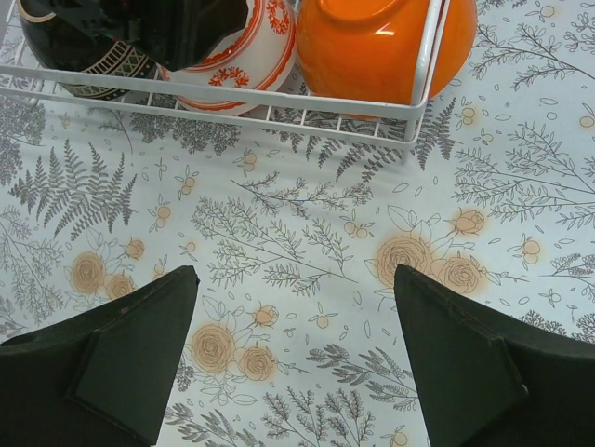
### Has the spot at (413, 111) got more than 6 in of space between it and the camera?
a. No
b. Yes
b

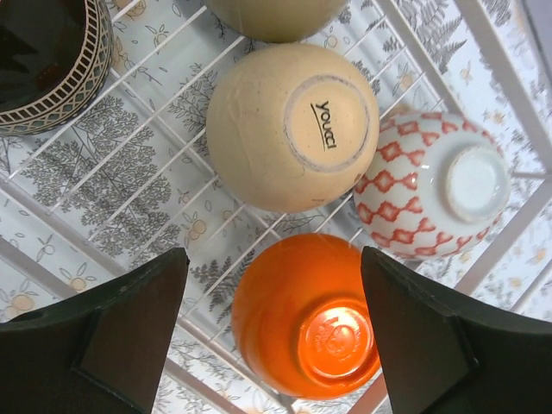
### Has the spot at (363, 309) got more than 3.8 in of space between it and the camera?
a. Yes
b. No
a

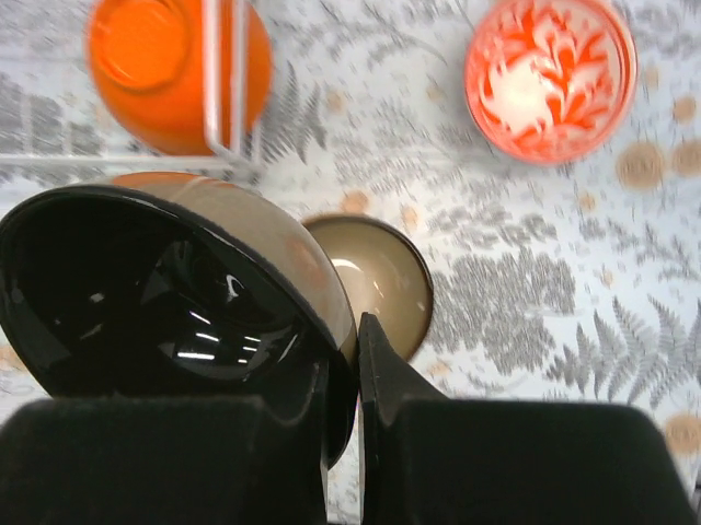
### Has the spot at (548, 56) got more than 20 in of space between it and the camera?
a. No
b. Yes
a

